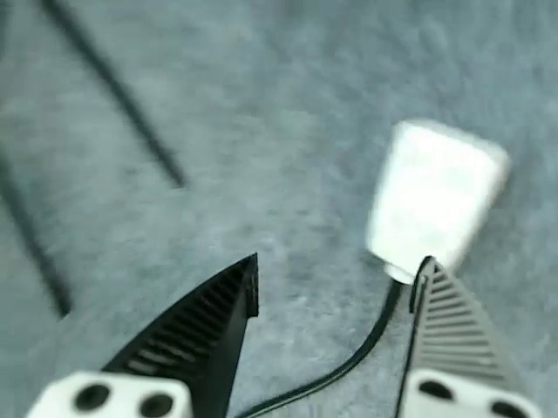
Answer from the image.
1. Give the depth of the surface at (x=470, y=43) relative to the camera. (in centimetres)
about 12.5 centimetres
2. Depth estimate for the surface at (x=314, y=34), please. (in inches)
about 5.0 inches
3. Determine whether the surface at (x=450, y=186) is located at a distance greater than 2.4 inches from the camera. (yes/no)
yes
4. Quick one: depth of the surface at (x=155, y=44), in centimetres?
about 13.4 centimetres
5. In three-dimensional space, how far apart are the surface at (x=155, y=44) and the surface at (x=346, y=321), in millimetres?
about 133 millimetres
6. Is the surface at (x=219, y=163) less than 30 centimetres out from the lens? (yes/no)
yes
